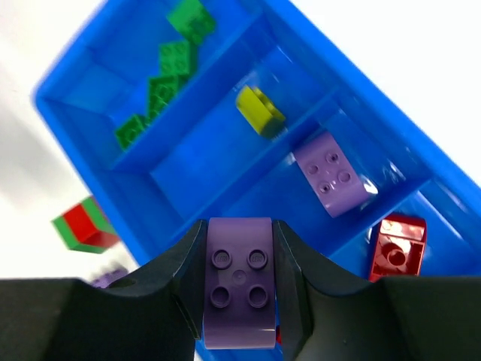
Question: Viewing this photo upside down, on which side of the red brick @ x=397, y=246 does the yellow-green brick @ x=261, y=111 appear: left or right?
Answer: right

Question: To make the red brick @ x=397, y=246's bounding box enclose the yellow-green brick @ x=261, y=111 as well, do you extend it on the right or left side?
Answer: left

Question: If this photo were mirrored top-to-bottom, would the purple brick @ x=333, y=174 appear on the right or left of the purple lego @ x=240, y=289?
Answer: right

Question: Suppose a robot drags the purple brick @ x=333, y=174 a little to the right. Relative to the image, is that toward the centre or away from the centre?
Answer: away from the centre

